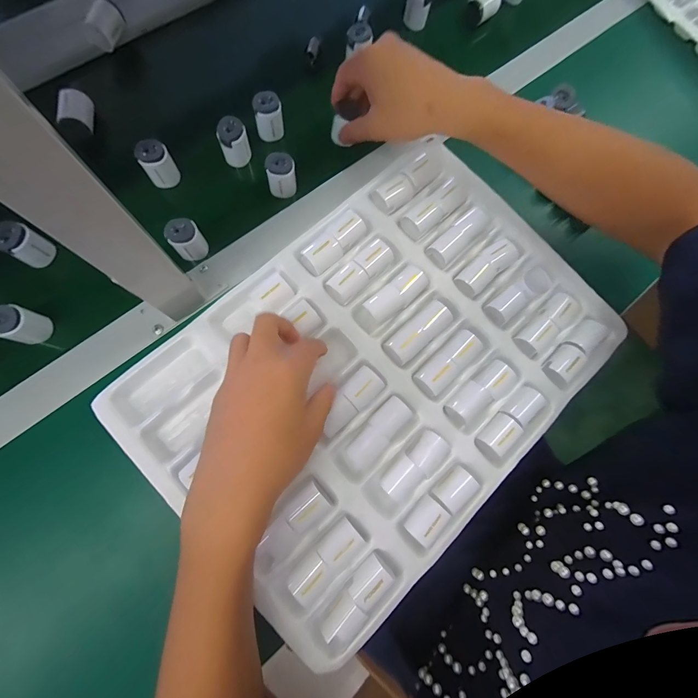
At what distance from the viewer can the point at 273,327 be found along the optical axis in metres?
0.266

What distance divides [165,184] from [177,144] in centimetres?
6.5

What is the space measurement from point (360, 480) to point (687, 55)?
2.433 feet

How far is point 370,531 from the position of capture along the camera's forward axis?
0.981ft

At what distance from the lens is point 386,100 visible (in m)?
0.322

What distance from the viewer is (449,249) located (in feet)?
1.142

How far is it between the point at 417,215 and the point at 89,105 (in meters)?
0.388

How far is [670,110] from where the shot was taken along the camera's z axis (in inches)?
20.14

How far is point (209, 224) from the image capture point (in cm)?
42.2

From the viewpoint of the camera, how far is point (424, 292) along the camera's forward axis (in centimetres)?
35.1

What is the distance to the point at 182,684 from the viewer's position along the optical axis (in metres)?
0.210

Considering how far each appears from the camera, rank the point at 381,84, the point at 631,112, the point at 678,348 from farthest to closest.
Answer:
the point at 631,112 → the point at 381,84 → the point at 678,348

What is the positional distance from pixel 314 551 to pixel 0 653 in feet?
2.436

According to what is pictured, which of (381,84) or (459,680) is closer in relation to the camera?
(459,680)

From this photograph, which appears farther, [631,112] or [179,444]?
[631,112]

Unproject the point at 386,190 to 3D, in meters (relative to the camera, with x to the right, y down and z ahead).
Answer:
(0.040, -0.170, 0.359)

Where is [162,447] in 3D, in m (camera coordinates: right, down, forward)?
(-0.172, 0.092, 0.308)

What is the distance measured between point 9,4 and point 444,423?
1107 mm

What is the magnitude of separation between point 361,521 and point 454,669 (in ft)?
0.462

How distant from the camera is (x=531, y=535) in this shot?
0.987 ft

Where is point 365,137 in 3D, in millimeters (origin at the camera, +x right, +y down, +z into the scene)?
(18, -231, 365)

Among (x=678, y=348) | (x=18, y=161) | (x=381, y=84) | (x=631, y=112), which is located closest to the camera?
(x=18, y=161)

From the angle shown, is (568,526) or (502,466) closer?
(568,526)
